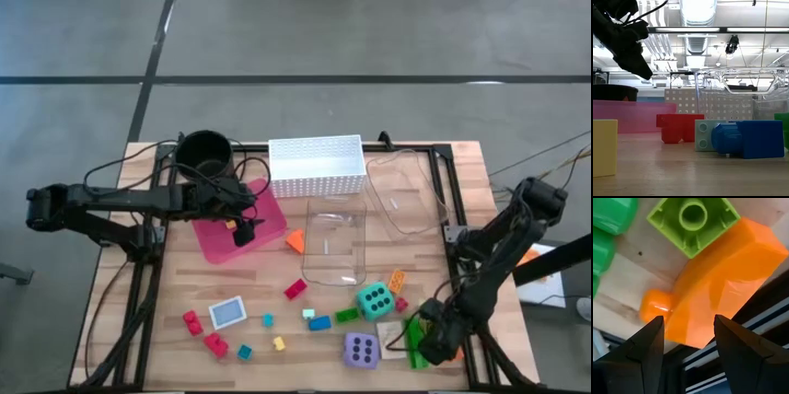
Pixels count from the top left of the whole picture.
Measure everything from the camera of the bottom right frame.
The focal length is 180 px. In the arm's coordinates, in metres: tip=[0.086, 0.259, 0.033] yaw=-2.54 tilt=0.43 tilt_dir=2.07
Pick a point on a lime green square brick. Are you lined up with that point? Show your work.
Lime green square brick: at (692, 220)
Spot straight below the gripper: (692, 310)
Offset right in the image ≈ -0.004 m
Offset up in the image ≈ 0.054 m
Image right, in the arm's axes = (cos(yaw), sin(yaw)) = (cos(-2.54), sin(-2.54)) = (-0.824, -0.566)
Image up, in the arm's axes = (-sin(yaw), cos(yaw)) = (0.566, -0.824)
Move = offset right × image right + offset up × image up = -0.004 × (-0.824, -0.566) + 0.054 × (0.566, -0.824) = (0.034, -0.042) m
Goal = tip + move = (0.086, 0.259) + (0.034, -0.042) = (0.120, 0.217) m
Distance to move = √(0.034² + (-0.042)²) = 0.054 m
Lined up (within 0.02 m)? 0.054 ≥ 0.02, so no
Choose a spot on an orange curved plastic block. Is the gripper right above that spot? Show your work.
Orange curved plastic block: at (721, 291)
Spot straight below the gripper: (692, 310)
Offset right in the image ≈ 0.015 m
Offset up in the image ≈ 0.017 m
Image right, in the arm's axes = (cos(yaw), sin(yaw)) = (cos(-2.54), sin(-2.54)) = (-0.824, -0.566)
Image up, in the arm's axes = (-sin(yaw), cos(yaw)) = (0.566, -0.824)
Move = offset right × image right + offset up × image up = 0.015 × (-0.824, -0.566) + 0.017 × (0.566, -0.824) = (-0.003, -0.022) m
Goal = tip + move = (0.086, 0.259) + (-0.003, -0.022) = (0.083, 0.237) m
Distance to move = √((-0.003)² + (-0.022)²) = 0.022 m
Lined up (within 0.02 m)? 0.022 ≥ 0.02, so no
